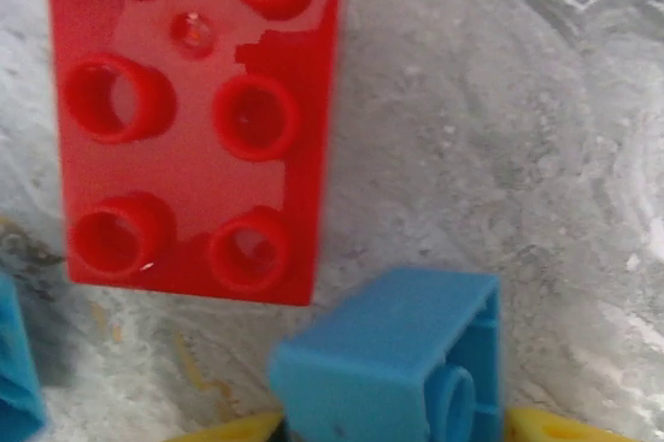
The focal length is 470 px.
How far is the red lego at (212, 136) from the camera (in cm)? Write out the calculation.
Actual size ≈ 3.2 cm
Edge pixels: (58, 136), (328, 136)
Apparent size = 328 − 58 = 270 px
Distance from the camera = focal length × actual size ÷ apparent size = 470 × 3.2 ÷ 270 = 5.6 cm
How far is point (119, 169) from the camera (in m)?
0.057
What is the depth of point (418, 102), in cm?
7.4
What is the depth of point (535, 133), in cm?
7.6
